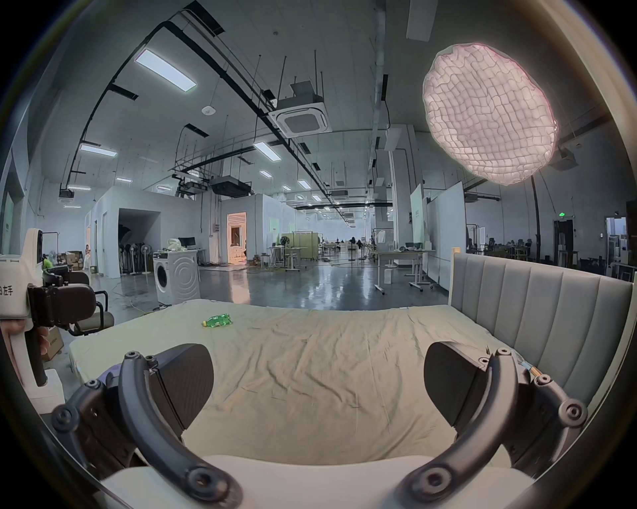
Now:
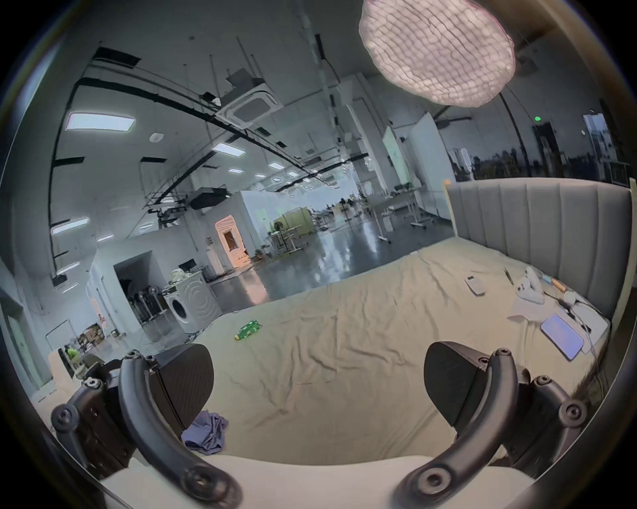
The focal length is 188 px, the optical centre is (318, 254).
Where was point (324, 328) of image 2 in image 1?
[291, 347]
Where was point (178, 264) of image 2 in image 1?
[179, 236]
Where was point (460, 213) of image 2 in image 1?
[460, 283]
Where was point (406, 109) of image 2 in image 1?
[441, 173]
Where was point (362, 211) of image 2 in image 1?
[368, 256]
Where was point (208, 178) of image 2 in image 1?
[238, 170]
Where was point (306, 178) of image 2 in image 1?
[327, 206]
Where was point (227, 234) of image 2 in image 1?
[235, 229]
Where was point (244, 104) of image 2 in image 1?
[297, 115]
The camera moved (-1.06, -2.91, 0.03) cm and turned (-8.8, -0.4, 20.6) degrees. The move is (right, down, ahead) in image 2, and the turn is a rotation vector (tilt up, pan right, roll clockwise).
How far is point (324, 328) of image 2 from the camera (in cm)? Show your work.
Match in image 1: (291, 347)
Lens distortion: too large to triangulate
Depth by eye ≈ 78.0 cm
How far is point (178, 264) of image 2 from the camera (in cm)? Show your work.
Match in image 1: (179, 236)
Lens distortion: too large to triangulate
Depth by eye ≈ 623.5 cm
